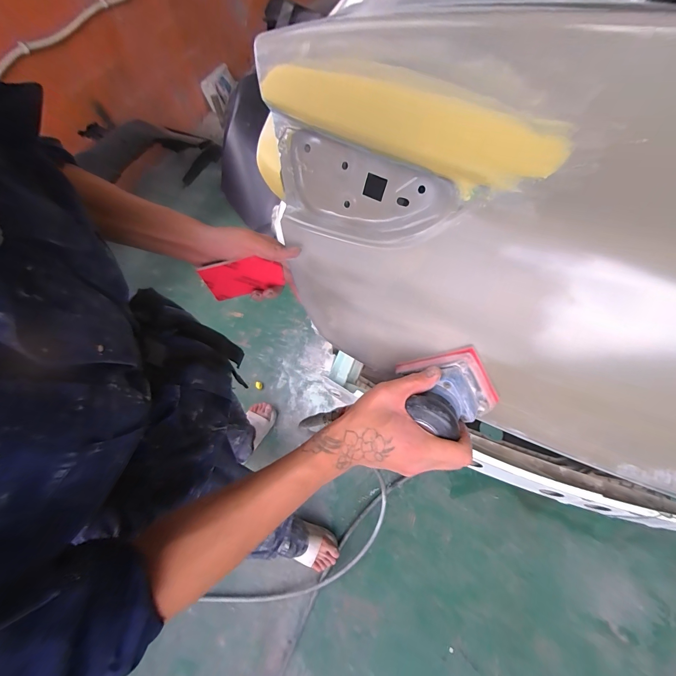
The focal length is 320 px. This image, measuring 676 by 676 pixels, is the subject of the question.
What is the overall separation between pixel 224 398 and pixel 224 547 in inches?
9.57

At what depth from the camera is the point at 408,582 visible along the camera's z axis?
3.452 feet

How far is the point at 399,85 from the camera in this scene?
0.264 meters

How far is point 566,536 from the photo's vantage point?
3.565 feet

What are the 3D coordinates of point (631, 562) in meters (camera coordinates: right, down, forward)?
(0.962, 0.736, 1.038)

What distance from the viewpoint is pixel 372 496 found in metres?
1.163

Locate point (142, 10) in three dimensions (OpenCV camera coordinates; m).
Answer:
(-1.020, -1.711, 1.656)

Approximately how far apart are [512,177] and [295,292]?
0.276 meters

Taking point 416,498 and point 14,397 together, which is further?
point 416,498

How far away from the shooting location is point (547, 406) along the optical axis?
0.346 m

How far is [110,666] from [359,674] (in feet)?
3.501

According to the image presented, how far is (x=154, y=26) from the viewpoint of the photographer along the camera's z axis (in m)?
1.722

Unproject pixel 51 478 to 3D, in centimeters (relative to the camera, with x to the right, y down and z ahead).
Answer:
(-18.4, 9.0, 20.3)

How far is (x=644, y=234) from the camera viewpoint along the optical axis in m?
0.251

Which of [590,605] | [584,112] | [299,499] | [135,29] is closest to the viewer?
[584,112]

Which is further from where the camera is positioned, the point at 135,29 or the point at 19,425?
the point at 135,29

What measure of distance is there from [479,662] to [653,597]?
59.6 cm

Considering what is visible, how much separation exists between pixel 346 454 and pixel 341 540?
985 mm

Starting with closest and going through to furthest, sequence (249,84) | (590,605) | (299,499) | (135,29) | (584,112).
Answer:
(584,112)
(299,499)
(590,605)
(249,84)
(135,29)

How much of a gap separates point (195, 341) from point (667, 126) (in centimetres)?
52.6

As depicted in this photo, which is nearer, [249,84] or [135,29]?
[249,84]

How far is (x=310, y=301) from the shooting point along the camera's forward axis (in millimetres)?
426

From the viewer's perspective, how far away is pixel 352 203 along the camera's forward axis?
39.5cm
